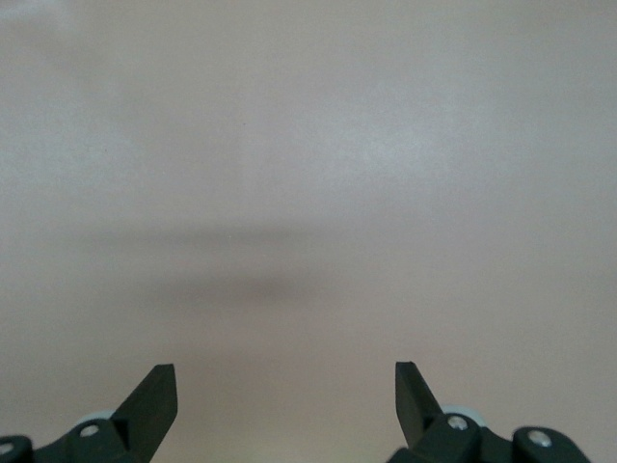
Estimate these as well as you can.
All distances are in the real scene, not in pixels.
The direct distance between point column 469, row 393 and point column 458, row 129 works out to 45.3 centimeters.
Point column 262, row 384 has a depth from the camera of 66.3 centimeters.
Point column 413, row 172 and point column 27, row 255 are 67.3 centimeters apart.
